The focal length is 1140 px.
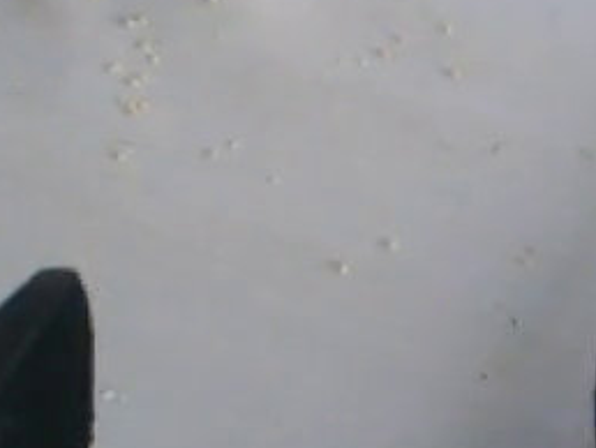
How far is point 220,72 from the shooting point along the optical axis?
22.9 cm

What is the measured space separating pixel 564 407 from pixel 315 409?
1.74 inches

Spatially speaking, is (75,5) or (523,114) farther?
(75,5)

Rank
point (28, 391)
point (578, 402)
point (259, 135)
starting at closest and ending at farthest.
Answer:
point (28, 391) < point (578, 402) < point (259, 135)

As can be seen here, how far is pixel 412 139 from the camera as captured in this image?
0.716 ft

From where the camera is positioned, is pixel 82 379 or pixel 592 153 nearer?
pixel 82 379

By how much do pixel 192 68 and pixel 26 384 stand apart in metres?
0.139

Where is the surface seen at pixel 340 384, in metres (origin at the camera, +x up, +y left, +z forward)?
(-0.029, -0.008, 0.214)

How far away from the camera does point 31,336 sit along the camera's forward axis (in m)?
0.102

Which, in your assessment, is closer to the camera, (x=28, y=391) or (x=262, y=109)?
(x=28, y=391)

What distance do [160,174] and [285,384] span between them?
48mm

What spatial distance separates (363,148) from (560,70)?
0.041 m

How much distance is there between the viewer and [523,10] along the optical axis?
21.8cm

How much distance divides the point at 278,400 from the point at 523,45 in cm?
8.1

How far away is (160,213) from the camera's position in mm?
227

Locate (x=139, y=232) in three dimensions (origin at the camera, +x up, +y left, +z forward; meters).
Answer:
(-0.001, 0.031, 0.227)

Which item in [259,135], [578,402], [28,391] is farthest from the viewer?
[259,135]

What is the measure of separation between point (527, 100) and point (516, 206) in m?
0.021

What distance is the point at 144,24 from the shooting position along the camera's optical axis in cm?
23.5

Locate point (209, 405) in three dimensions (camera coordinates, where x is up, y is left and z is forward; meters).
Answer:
(-0.033, 0.016, 0.218)

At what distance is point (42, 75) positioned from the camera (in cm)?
23.7

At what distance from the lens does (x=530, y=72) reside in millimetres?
216

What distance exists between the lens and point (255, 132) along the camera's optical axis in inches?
8.88
